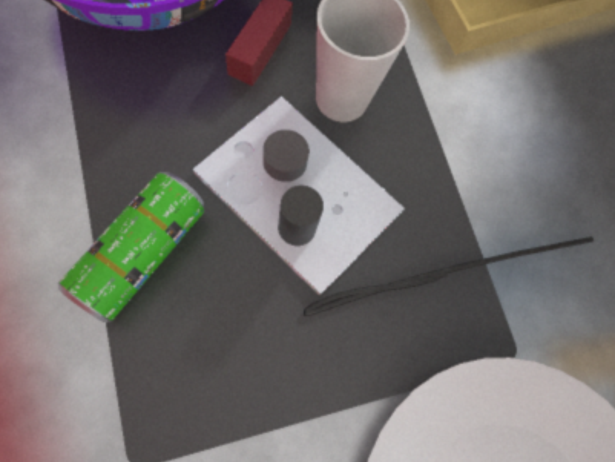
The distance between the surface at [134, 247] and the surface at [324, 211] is 17.9 cm.
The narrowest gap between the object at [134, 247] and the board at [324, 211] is 2.1 cm.
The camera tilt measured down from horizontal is 70 deg.
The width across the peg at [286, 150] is 4.5 cm.
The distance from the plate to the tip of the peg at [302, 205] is 5.8 cm.
